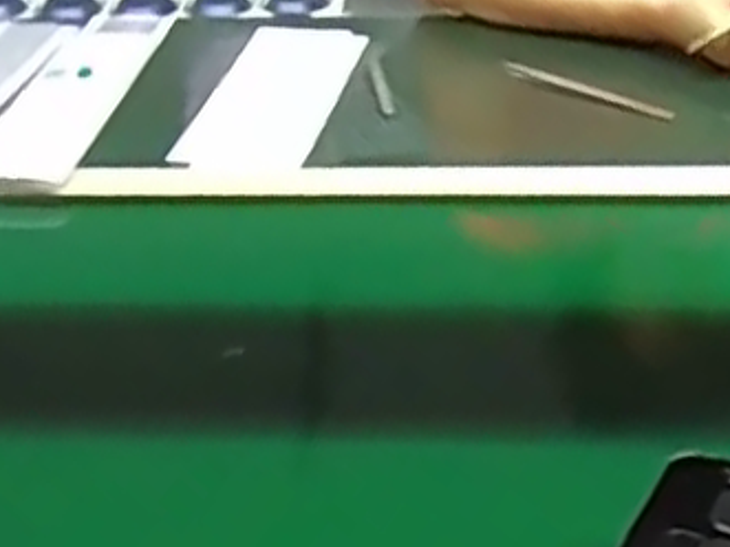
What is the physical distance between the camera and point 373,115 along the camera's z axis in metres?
0.996

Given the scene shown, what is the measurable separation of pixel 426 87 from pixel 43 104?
0.376 meters

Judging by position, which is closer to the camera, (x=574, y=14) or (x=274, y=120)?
(x=274, y=120)

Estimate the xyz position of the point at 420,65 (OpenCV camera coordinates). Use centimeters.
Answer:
(5.0, -19.2, 121.0)

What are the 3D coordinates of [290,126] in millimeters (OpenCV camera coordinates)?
(-57, -111, 986)

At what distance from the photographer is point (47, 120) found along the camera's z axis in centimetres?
98.4

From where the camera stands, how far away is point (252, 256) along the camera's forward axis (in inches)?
35.54

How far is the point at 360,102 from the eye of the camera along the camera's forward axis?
3.326 ft

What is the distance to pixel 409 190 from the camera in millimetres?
908

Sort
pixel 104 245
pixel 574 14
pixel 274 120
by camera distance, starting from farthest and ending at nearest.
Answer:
pixel 574 14 → pixel 274 120 → pixel 104 245

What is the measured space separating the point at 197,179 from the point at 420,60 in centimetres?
37.4

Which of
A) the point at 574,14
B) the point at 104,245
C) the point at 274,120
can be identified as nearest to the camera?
the point at 104,245

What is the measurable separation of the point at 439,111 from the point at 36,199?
45.8 centimetres

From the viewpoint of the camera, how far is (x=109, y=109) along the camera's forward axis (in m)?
1.022

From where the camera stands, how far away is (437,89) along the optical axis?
3.974 ft

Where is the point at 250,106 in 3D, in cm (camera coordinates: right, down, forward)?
(-9.1, -13.1, 102.3)

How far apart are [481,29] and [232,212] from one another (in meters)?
0.402

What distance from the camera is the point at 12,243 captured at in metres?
0.878

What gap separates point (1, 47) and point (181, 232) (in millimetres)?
353

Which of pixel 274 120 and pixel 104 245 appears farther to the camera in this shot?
pixel 274 120

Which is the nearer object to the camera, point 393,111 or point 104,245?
point 104,245

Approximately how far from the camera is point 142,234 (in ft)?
2.927

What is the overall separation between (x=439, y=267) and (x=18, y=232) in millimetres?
301
